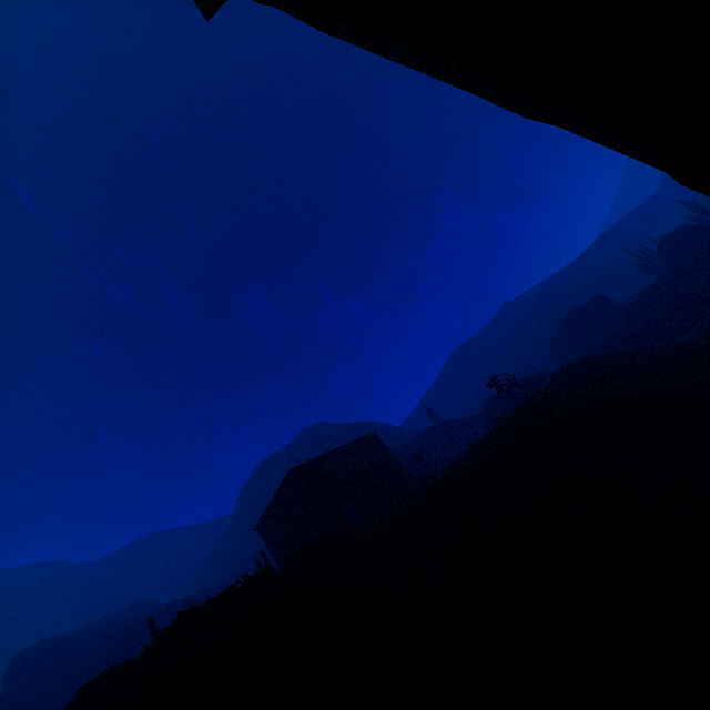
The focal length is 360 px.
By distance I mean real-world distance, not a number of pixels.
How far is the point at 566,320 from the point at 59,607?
111m

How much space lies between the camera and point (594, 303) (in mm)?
48906

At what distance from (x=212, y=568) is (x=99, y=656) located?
25.6 meters

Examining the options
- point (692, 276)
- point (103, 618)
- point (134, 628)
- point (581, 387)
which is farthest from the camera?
point (103, 618)

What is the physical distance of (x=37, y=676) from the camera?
3884 centimetres

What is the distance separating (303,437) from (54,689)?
49451 millimetres

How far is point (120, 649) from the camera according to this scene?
3844 centimetres

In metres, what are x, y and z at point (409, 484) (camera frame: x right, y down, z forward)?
(4.66, 10.97, 30.12)

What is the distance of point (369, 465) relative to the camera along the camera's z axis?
29656mm

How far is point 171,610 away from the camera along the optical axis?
43.1 meters

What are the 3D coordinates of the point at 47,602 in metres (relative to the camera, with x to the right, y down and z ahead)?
(-64.93, 52.30, 74.88)

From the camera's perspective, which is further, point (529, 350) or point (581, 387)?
point (529, 350)

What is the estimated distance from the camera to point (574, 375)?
24562 millimetres

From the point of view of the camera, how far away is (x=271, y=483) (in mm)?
67500

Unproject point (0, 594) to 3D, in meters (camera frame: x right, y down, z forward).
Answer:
(-75.88, 51.18, 76.00)

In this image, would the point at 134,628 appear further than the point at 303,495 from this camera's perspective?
Yes

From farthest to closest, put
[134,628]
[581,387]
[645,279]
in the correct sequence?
[645,279], [134,628], [581,387]

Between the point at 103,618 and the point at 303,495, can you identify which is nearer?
the point at 303,495

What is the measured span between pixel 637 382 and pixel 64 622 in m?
101

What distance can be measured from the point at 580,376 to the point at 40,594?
11237cm

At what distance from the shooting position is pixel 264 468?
75.2 m

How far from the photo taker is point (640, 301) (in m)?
38.2

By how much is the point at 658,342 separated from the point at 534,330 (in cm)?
4156
